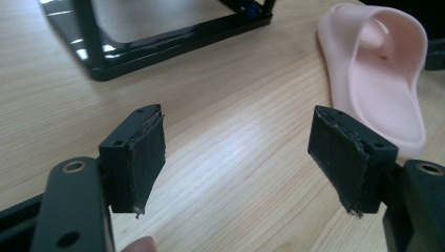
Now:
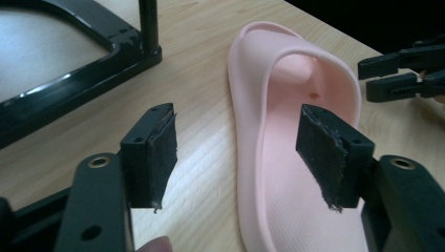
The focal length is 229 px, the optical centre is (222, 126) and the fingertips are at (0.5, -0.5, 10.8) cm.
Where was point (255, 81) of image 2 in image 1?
[348, 35]
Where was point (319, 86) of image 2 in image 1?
[389, 50]
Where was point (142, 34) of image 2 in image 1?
[264, 4]
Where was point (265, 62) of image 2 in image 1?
[357, 22]
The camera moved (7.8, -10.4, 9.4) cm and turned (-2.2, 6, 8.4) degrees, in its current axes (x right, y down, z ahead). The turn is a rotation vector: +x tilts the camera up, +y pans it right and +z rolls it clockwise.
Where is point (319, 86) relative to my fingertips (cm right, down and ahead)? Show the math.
In image 1: (389, 50)
Lens distortion: small
Corrected for the turn = (389, 50) rotated by (2.2, -6, -8.4) degrees = (344, 25)
Shift in y = 25 - 86 = -61 px
Pixels from centre = 25 - 126 = -101 px
Depth = (focal length * move down - pixels from centre * move ahead) / shift = (229 * (-10.4) - (-101) * 9.4) / (-61) = (-2381.6 - (-949.4)) / (-61) = -1432.2 / (-61) = 23.5 cm
Right of the camera = (x - centre x) * depth / focal length = (319 - 222) * 23.5 / 229 = 10.0 cm
Down from the camera = (y - centre y) * depth / focal length = (86 - 126) * 23.5 / 229 = -4.1 cm
Offset = (right, down, depth) - fingertips = (10.0, -4.1, 23.5) - (0.5, -0.5, 10.8) = (9.5, -3.6, 12.7) cm
If I closed now, would that point be between the fingertips? no
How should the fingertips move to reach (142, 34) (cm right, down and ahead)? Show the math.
In image 1: (264, 4)
Lens distortion: small
Corrected for the turn = (264, 4) rotated by (2.2, -6, -8.4) degrees = (221, -9)
Shift in x = 221 - 142 = 79 px
Pixels from centre = 221 - 222 = -1 px
Depth = (focal length * move right - pixels from centre * move ahead) / shift = (229 * 7.8 - (-1) * 9.4) / 79 = (1786.2 - (-9.4)) / 79 = 1795.6 / 79 = 22.7 cm
Right of the camera ≈ -8.1 cm
Down from the camera ≈ -9.3 cm
Offset = (right, down, depth) - fingertips = (-8.1, -9.3, 22.7) - (0.5, -0.5, 10.8) = (-8.6, -8.8, 11.9) cm
If I closed now, would that point be between the fingertips? no
